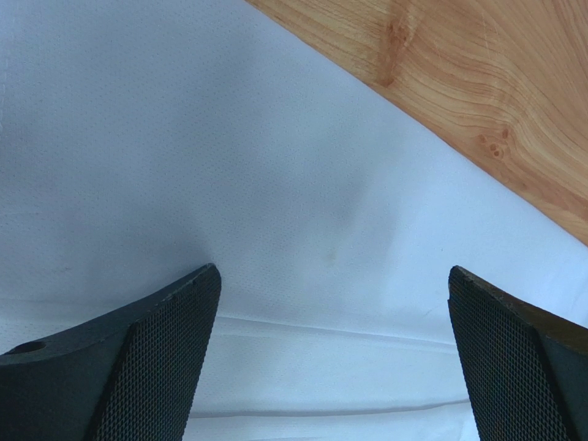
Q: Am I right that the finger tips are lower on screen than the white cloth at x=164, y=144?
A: yes
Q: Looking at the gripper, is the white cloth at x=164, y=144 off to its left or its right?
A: left
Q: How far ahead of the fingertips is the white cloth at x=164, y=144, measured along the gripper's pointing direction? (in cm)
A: approximately 2.1 cm
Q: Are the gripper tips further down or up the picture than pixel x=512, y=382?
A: up
